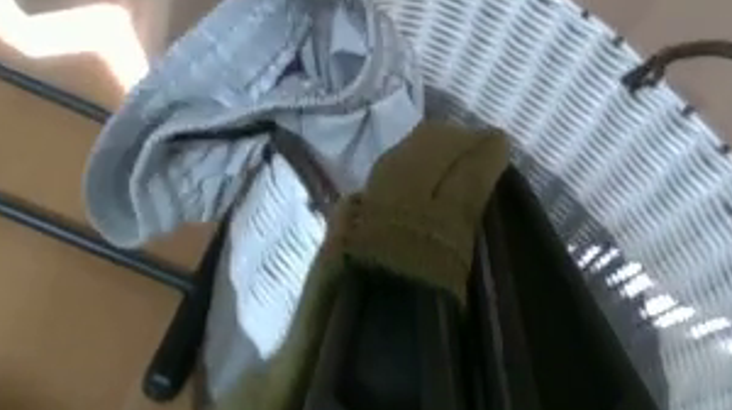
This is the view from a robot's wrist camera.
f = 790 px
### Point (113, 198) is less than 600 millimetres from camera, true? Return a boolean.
True

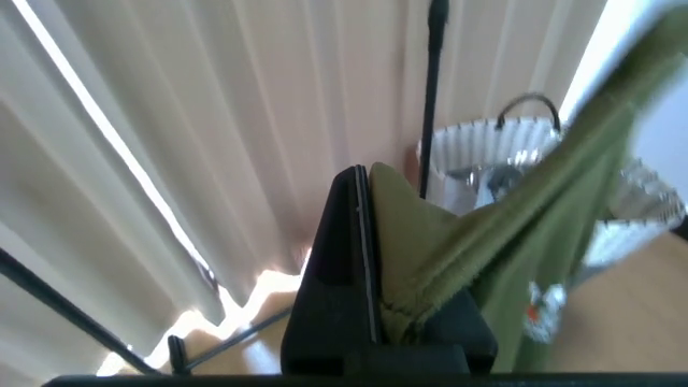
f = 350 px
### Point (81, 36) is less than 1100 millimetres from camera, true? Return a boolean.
True

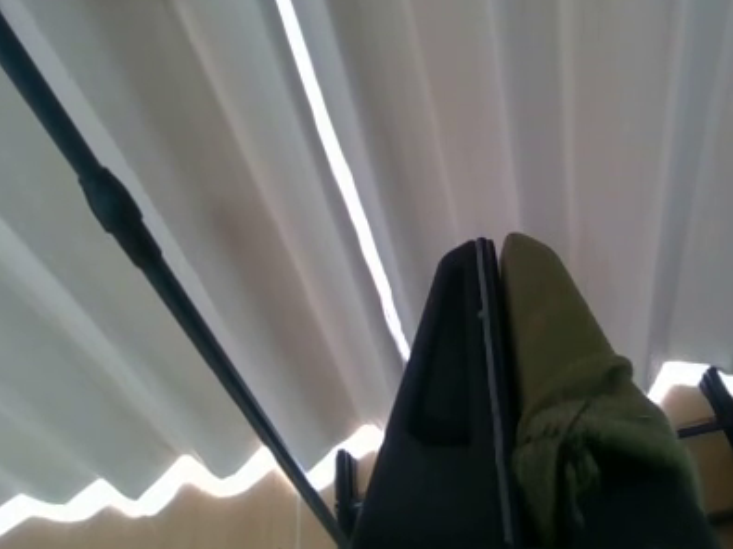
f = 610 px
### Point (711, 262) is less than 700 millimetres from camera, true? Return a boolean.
False

